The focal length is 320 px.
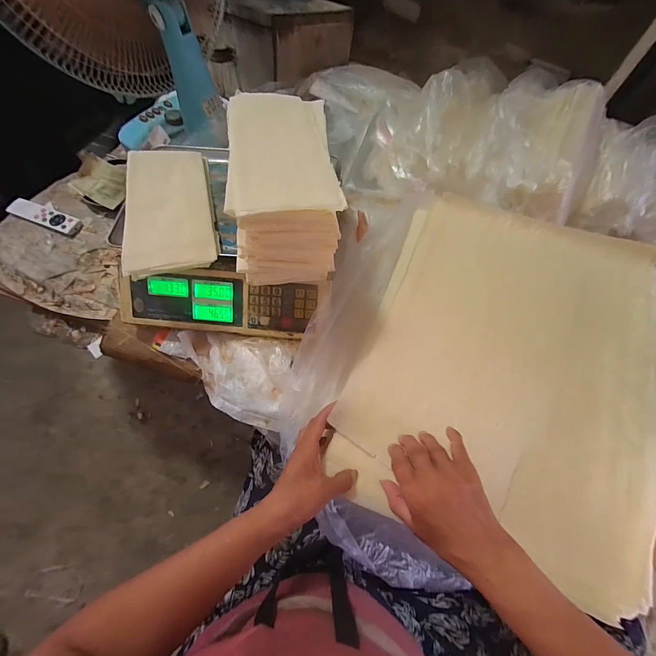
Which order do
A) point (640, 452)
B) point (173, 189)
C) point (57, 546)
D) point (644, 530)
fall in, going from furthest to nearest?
point (57, 546) > point (173, 189) > point (640, 452) > point (644, 530)

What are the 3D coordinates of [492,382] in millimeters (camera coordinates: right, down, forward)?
(229, 75, 438)

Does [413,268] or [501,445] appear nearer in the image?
[501,445]

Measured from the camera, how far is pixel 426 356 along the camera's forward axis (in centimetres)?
44.9

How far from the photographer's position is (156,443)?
2.919ft

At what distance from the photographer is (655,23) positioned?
55.4cm

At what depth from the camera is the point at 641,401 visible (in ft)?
1.308

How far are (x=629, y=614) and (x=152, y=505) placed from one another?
0.925m

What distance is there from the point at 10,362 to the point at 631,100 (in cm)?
192.6

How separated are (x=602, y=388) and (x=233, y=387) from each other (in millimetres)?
512

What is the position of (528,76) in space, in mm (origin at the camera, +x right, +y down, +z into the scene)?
(376, -473, 592)

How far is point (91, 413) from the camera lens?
0.901 meters

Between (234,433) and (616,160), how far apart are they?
1.042m

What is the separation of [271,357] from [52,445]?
826 mm

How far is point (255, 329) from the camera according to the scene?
498 millimetres

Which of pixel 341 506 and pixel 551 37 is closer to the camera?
pixel 341 506

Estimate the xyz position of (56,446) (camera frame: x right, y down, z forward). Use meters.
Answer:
(-0.748, 0.327, 0.870)

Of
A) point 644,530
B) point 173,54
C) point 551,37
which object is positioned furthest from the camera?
point 551,37

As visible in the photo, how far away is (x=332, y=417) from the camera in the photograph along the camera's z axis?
0.390 meters

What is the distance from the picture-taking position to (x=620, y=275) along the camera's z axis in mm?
486

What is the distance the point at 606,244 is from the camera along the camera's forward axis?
0.509 meters

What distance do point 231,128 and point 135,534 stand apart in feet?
3.077

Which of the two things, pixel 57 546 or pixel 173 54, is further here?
pixel 57 546
